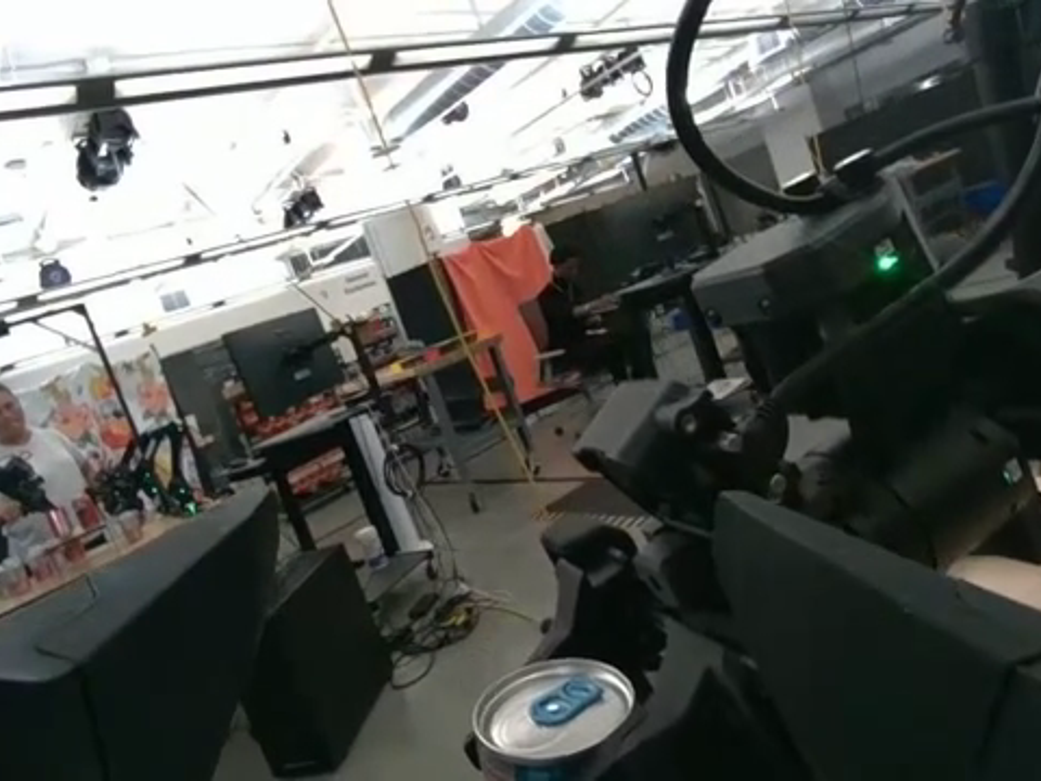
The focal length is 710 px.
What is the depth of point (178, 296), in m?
4.856
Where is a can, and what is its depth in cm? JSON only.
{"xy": [554, 708], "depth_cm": 22.0}
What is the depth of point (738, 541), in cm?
9.9
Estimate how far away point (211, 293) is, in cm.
495.0
